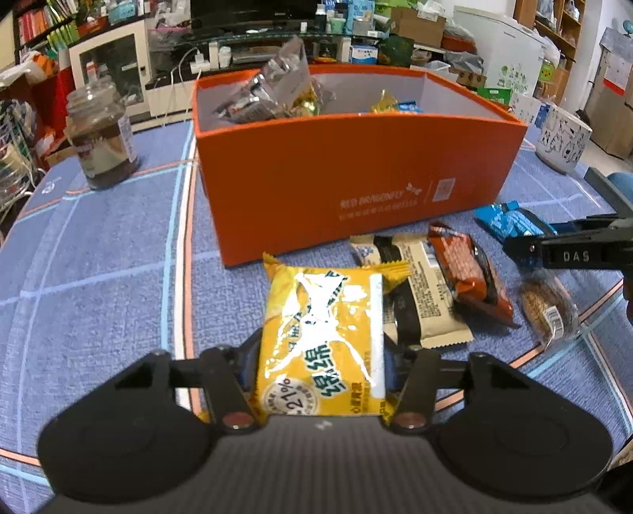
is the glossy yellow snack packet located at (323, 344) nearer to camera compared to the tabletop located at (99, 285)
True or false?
True
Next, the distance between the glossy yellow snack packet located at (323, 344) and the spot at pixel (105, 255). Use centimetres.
22.0 cm
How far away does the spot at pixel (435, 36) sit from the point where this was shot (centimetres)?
125.8 cm
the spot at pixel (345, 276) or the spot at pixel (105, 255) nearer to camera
The spot at pixel (345, 276)
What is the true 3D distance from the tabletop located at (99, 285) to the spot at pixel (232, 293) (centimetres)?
12.1 cm
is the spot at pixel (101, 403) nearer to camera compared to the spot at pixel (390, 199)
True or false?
True
